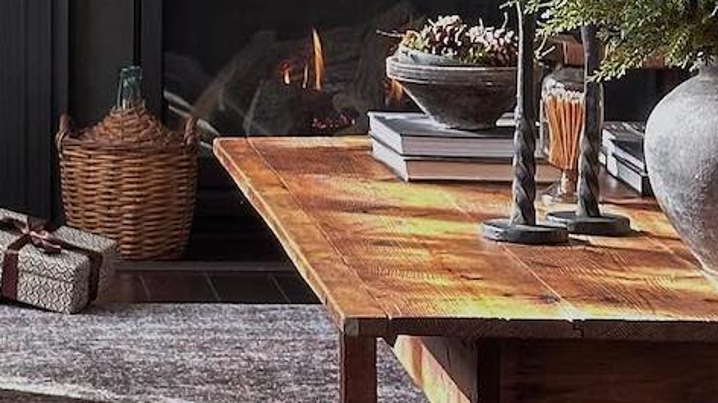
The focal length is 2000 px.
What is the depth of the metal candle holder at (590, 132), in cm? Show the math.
Opposite edges: (584, 27), (622, 237)
Actual span ≈ 26.6 cm
Span in the image = √((622 − 584)² + (237 − 27)²) = 213 px
Depth = focal length × actual span / span in the image = 2000 × 26.6 / 213 = 249.8 cm
